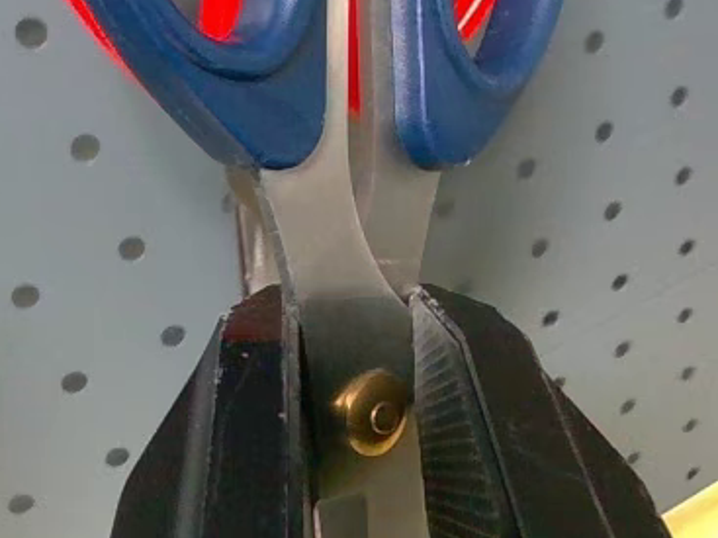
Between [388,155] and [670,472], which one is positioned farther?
[670,472]

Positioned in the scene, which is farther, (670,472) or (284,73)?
(670,472)

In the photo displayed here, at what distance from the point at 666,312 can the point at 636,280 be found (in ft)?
0.068

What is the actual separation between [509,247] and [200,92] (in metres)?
0.141

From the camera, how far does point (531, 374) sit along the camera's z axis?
0.079 m

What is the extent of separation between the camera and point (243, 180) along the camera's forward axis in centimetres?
9.1

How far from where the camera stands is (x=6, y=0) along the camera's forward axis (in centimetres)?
13.1

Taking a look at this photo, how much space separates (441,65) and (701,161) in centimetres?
15.4

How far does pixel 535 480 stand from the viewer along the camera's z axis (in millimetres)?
68

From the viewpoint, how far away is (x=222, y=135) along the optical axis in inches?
3.19

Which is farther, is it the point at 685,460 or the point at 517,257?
the point at 685,460

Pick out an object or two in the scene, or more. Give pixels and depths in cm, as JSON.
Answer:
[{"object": "blue-handled scissors", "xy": [321, 12], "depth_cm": 8.7}]

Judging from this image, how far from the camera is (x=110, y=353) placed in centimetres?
16.9

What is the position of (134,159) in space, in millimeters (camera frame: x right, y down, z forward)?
(-46, -22, 153)

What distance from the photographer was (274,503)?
0.206 feet

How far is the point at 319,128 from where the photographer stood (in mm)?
89

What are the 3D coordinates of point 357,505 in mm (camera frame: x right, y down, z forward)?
(0, 30, 99)

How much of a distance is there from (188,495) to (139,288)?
108mm
